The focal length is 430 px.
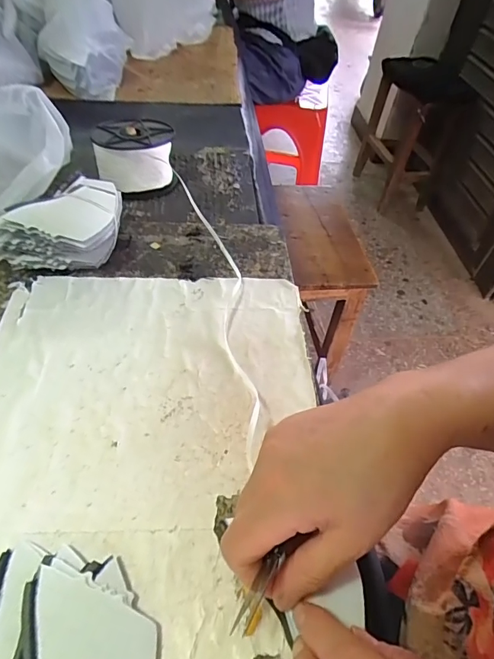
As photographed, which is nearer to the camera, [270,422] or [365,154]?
[270,422]

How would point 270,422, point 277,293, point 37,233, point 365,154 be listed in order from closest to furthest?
point 270,422 < point 37,233 < point 277,293 < point 365,154

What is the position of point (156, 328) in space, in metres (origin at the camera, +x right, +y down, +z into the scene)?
(-0.078, -0.001, 0.368)

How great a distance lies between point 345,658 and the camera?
0.194 meters

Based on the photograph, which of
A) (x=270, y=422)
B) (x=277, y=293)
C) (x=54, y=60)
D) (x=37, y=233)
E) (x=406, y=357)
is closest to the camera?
(x=270, y=422)

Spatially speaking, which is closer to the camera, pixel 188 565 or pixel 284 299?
pixel 188 565

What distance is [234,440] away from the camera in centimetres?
30.6

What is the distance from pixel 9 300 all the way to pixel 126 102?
0.489m

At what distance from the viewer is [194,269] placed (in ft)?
1.379

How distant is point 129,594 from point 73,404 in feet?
0.439

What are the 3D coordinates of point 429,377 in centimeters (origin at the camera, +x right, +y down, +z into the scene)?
(10.6, 2.8, 25.0)

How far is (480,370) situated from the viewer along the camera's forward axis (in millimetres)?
259

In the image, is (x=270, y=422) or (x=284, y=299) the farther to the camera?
(x=284, y=299)

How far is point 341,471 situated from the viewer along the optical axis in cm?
21.0

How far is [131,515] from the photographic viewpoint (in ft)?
0.873

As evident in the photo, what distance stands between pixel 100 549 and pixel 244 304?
0.737 ft

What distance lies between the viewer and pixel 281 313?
1.283ft

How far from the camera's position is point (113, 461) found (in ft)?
0.945

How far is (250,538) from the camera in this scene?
21.5cm

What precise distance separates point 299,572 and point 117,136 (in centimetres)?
46.2

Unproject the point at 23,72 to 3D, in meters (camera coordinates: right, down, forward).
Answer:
(-0.363, -0.418, 0.698)

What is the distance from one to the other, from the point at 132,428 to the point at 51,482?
0.060 meters

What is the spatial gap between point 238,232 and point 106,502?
30.1 centimetres
